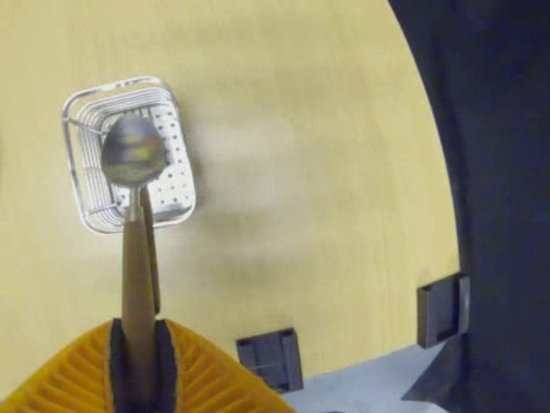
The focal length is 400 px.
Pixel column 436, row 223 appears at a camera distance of 35.5cm.
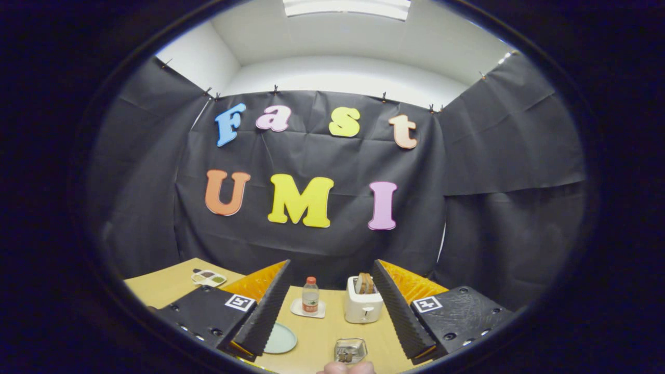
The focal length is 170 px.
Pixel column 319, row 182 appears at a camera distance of 90.8cm.
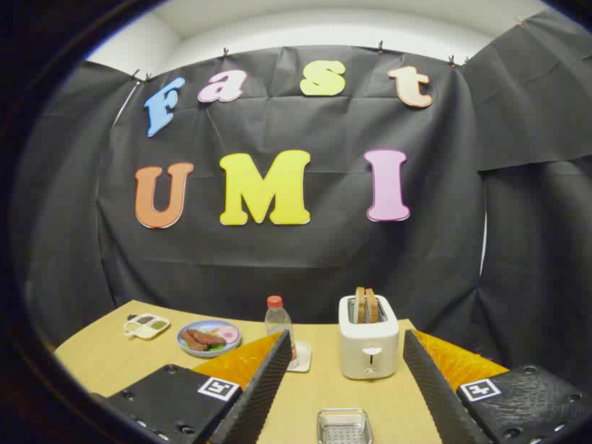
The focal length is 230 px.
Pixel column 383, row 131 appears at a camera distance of 79.9cm.
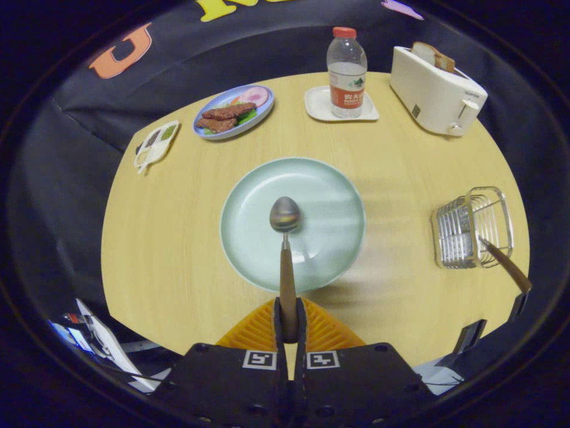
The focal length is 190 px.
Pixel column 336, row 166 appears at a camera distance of 29.0cm.
